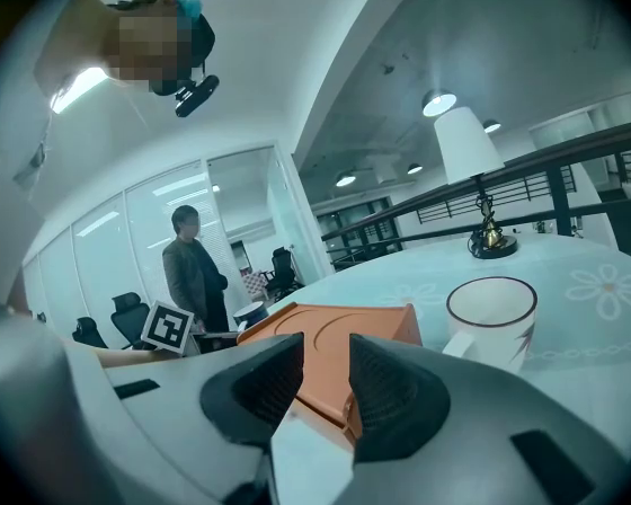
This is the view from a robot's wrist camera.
Q: Tell me how far into the scene the point at (450,207) sits, measured from the camera. Give it in m. Roughly is fine.
A: 4.5
Q: Give me the range from the camera to the white-shaded lamp @ (465,147). Give it in m. Roughly is fine. If it isn't there, say "absent".
A: 0.3
